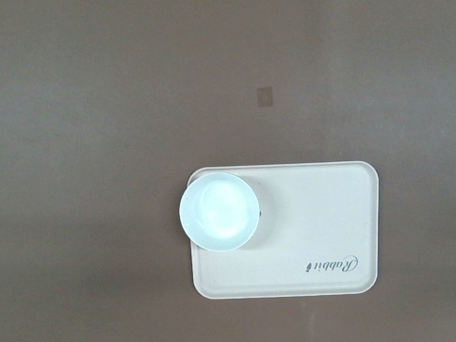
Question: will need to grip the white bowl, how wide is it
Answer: ~11.9cm

